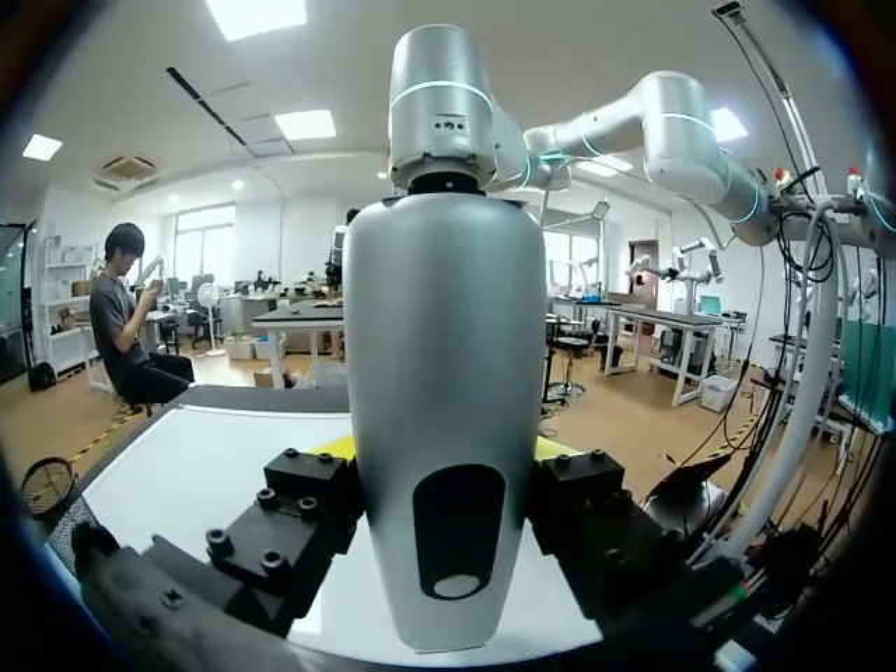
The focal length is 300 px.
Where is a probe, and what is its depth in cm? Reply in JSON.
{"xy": [445, 420], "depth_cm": 6.8}
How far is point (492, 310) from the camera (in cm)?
6.7
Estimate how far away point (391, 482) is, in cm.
7.2
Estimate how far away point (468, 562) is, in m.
0.067
